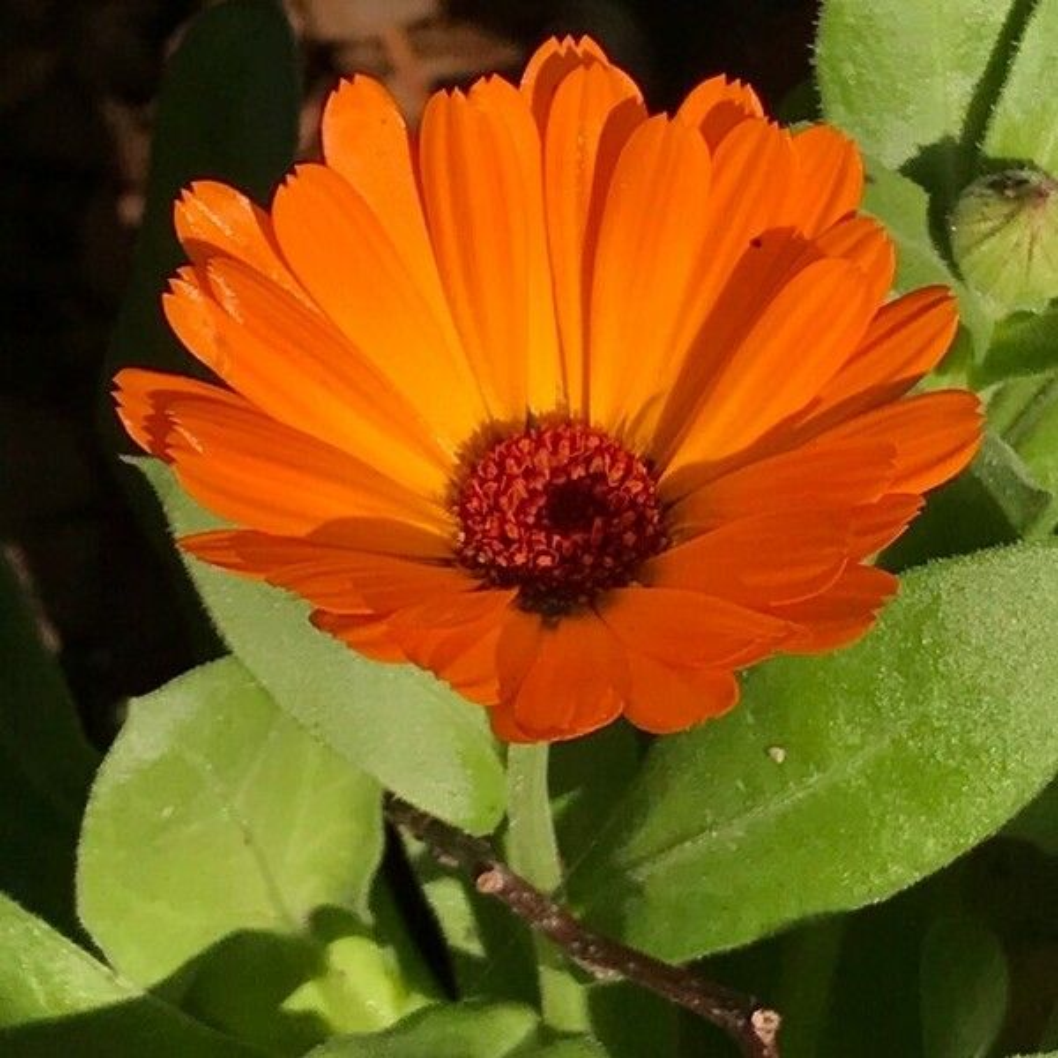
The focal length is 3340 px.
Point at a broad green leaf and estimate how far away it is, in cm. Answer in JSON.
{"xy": [237, 863], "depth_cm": 24.8}
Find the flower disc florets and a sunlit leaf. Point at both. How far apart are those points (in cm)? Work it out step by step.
Flower disc florets: at (558, 515), depth ≈ 24.7 cm
Sunlit leaf: at (351, 690), depth ≈ 23.3 cm
Offset across the image ≈ 1.9 cm
Depth offset = 24.7 − 23.3 = 1.4 cm
Straight-line distance = √(offset across the image² + depth offset²) = √(1.9² + 1.4²) = 2.4 cm
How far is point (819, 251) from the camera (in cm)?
22.2
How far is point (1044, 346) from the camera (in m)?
0.254
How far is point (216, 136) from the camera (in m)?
0.277
